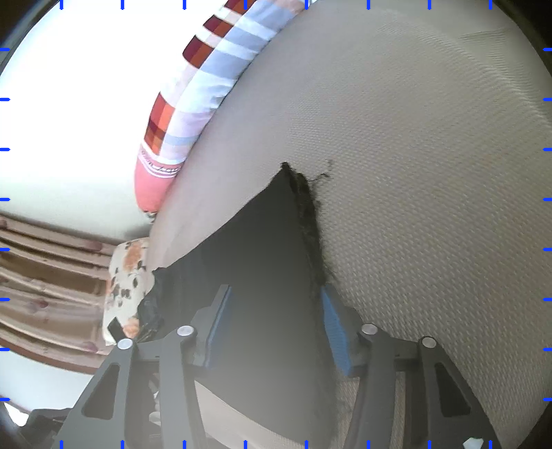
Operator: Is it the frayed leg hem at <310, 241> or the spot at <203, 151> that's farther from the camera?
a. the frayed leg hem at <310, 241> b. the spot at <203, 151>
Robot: b.
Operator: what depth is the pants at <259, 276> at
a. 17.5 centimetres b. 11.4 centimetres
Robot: a.
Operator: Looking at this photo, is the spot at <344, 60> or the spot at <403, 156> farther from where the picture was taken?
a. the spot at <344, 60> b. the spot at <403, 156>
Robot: a.
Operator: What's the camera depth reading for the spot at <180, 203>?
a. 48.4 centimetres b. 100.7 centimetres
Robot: a.
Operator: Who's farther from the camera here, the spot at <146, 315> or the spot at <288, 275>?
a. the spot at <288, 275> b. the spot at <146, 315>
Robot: b.
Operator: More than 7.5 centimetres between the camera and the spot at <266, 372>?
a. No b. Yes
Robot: b.
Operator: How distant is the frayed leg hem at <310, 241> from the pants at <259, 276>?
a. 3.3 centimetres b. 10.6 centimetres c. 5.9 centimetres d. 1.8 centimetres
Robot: c.
